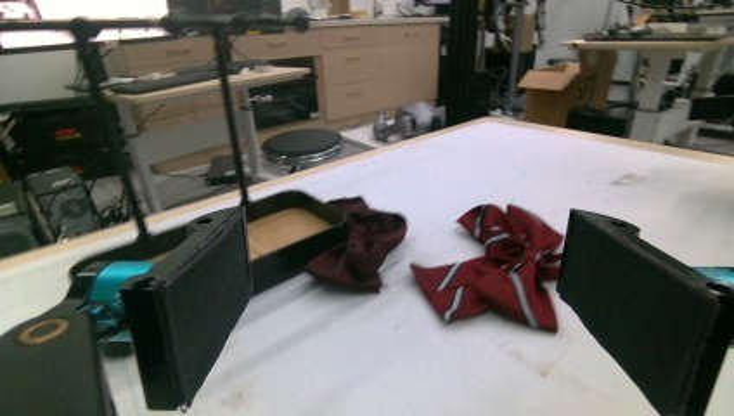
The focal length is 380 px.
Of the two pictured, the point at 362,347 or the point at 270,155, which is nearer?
the point at 362,347

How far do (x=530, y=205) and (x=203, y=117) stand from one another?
2476 millimetres

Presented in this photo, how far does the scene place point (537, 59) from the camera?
3.937 meters

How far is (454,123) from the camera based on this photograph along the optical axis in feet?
5.202

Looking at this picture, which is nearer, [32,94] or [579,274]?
[579,274]

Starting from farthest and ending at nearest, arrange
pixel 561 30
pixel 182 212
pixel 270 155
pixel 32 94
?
pixel 561 30
pixel 32 94
pixel 270 155
pixel 182 212

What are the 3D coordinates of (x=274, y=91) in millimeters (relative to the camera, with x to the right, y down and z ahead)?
(-685, -858, 2762)

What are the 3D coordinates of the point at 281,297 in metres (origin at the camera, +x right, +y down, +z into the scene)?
(-0.064, 0.067, 0.281)

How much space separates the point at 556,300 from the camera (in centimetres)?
26.4

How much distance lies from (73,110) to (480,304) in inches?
108.28

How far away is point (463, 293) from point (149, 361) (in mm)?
234

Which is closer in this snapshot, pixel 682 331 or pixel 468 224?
pixel 682 331

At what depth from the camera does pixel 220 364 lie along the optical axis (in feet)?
0.742

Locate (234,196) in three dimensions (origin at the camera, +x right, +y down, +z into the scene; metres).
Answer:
(-0.175, -0.014, 0.495)

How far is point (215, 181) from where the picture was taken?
2.228 metres

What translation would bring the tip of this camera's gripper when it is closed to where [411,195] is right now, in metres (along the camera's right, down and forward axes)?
(0.041, -0.022, 0.322)

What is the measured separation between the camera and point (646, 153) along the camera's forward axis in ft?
1.741

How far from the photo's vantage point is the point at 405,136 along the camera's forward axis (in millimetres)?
2636

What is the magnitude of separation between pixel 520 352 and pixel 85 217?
165.5cm

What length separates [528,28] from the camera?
359.7 centimetres

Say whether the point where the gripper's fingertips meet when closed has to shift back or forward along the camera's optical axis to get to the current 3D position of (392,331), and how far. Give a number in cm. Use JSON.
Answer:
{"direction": "forward", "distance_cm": 13.1}

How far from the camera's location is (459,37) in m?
1.429

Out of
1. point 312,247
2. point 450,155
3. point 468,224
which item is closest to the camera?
point 312,247

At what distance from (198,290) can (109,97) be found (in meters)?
1.511

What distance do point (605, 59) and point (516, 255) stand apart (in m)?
2.366

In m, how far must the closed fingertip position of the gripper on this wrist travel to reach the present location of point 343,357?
0.143

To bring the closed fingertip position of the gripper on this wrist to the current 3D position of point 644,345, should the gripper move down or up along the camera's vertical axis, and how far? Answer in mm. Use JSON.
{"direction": "down", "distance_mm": 18}
